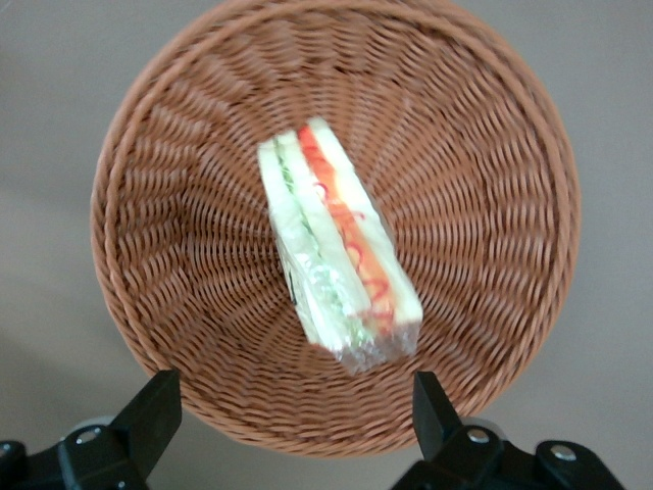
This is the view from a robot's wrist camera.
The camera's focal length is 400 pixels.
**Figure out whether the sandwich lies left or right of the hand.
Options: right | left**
right

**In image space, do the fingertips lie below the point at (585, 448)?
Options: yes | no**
no

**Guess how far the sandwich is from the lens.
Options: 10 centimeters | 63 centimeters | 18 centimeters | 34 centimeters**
18 centimeters

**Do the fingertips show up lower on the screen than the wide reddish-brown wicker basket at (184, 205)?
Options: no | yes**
yes

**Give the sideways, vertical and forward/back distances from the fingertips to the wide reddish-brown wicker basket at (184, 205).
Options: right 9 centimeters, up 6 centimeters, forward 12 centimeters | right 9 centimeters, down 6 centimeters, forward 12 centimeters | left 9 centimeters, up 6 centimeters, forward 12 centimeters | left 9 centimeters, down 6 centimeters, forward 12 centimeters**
left 9 centimeters, up 6 centimeters, forward 12 centimeters

